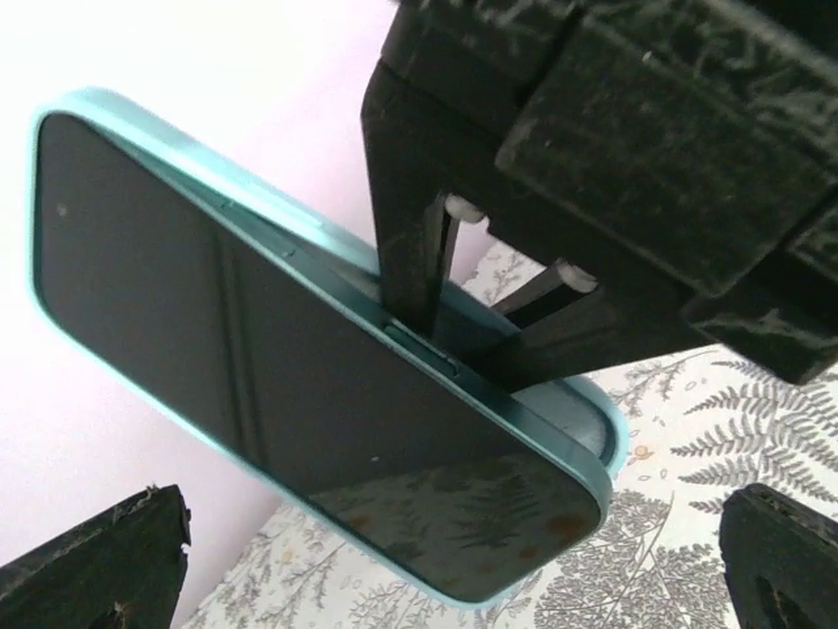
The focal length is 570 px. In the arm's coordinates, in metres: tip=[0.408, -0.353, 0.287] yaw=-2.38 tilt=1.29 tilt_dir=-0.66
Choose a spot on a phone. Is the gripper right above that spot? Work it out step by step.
Phone: at (278, 354)
Going straight down, the gripper lands: below the picture
Gap right in the picture: about -0.036 m
Gap up in the picture: about 0.039 m
Picture right, in the arm's axes = (cos(yaw), sin(yaw)) = (cos(-2.38), sin(-2.38)) = (-0.724, -0.690)
Picture up, in the arm's axes = (-sin(yaw), cos(yaw)) = (0.690, -0.724)
Move = gap right * picture right + gap up * picture up = -0.036 * (-0.724, -0.690) + 0.039 * (0.690, -0.724) = (0.053, -0.003) m
Target = tip + move = (0.408, -0.353) + (0.053, -0.003) = (0.461, -0.356) m
Length of the move = sqrt(0.053^2 + (-0.003)^2) = 0.053 m
Lined up (within 0.02 m)? 0.053 >= 0.02, so no
